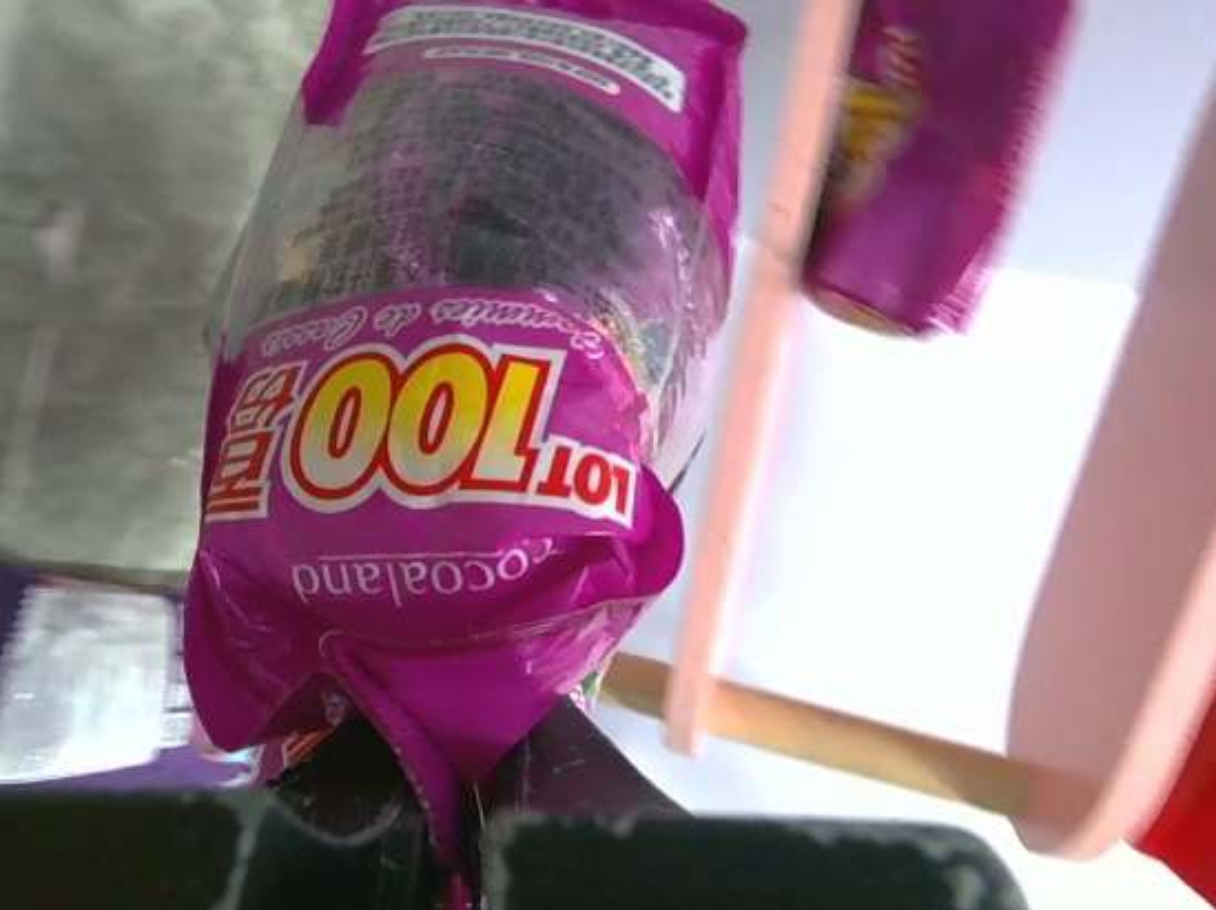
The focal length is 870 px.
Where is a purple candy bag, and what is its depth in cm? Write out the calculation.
Location: (953, 76)
Opposite edges: (838, 135), (1022, 176)
Size in pixels = √((1022 - 838)² + (176 - 135)²) = 189 px
True size ≈ 6.0 cm
Distance from the camera = focal length × true size / size in pixels = 870 × 6.0 / 189 = 27.6 cm
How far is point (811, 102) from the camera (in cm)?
28.8
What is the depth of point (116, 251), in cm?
26.7
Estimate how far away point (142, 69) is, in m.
0.260
